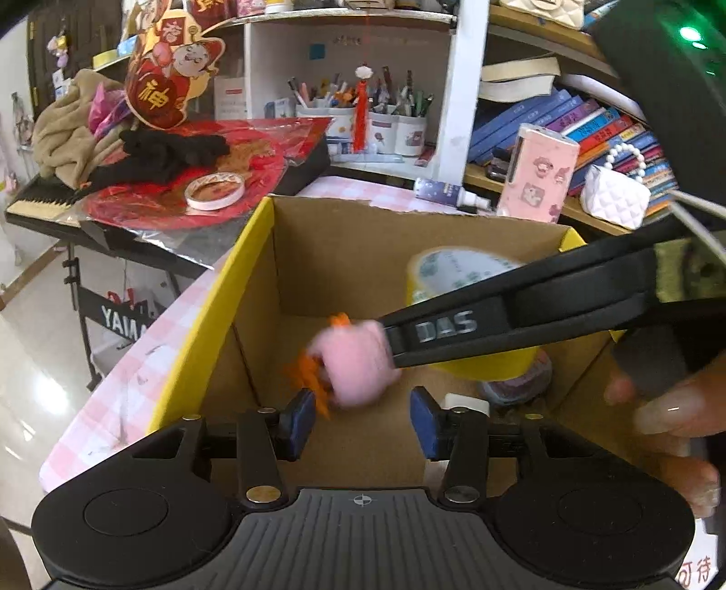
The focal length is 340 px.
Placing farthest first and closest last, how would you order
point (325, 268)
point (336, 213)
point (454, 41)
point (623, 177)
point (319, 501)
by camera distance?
point (623, 177)
point (454, 41)
point (325, 268)
point (336, 213)
point (319, 501)

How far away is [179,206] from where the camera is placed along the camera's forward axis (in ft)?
1.229

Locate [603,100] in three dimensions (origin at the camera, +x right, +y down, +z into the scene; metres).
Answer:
(0.395, -0.353, 0.371)

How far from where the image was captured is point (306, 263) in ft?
0.845

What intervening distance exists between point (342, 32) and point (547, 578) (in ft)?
2.968

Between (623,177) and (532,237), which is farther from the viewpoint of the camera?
(623,177)

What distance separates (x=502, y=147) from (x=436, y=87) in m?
0.236

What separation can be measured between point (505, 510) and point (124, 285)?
131.7cm

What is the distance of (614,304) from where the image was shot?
0.266 feet

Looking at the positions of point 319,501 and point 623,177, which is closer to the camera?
point 319,501

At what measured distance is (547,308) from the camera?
100 millimetres

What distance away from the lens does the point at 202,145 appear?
43.5 cm

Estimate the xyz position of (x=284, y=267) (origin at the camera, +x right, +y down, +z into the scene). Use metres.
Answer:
(-0.063, -0.037, 0.259)

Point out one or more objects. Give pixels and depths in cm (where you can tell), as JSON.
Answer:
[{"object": "open cardboard box", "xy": [254, 291], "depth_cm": 20.4}, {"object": "pink plush chick", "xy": [352, 366], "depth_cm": 13.3}, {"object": "tape roll", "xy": [453, 272]}, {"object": "purple toy", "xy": [517, 386]}, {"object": "white tape ring", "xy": [213, 193]}]

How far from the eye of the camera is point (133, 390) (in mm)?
227

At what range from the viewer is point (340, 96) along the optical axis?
0.617m

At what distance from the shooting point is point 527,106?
1.443 ft

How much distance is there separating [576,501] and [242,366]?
181 millimetres
